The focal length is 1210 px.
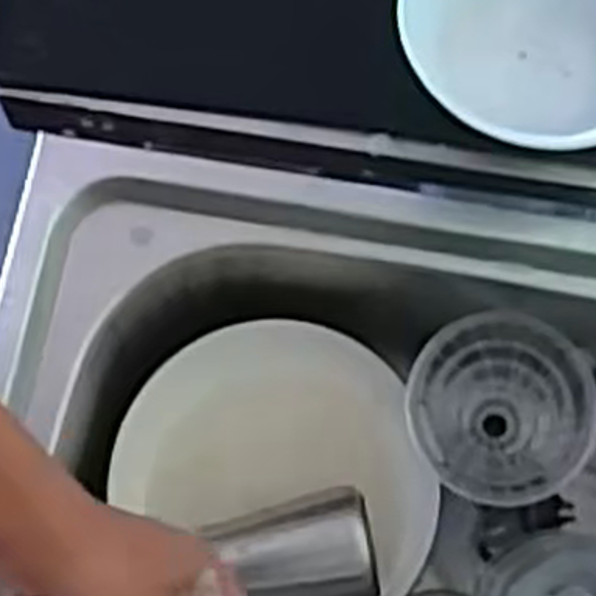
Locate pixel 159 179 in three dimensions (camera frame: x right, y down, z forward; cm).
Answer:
(-8.2, -7.0, 71.8)

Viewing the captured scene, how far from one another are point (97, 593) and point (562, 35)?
39.9cm

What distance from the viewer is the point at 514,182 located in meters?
0.719

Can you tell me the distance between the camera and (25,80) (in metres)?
0.710

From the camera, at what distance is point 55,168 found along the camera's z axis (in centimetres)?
71.6

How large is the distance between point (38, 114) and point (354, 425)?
0.890 ft

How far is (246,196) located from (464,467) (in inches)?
8.77

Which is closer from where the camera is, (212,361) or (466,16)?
(466,16)

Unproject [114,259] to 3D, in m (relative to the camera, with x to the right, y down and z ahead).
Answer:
(-0.108, -0.023, 0.719)

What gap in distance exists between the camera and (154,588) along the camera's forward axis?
56.0 cm

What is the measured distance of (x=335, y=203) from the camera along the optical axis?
2.353 feet

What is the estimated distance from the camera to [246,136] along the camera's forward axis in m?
0.719

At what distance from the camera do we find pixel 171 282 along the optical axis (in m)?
0.745

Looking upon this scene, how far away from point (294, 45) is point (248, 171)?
0.084 meters

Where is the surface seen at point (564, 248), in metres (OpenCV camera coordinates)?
(0.158, -0.029, 0.716)

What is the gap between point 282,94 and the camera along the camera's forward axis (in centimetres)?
72.0

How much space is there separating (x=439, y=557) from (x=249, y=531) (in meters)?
0.143

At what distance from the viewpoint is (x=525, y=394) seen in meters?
0.814

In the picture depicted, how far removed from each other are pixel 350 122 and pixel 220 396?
0.632 feet
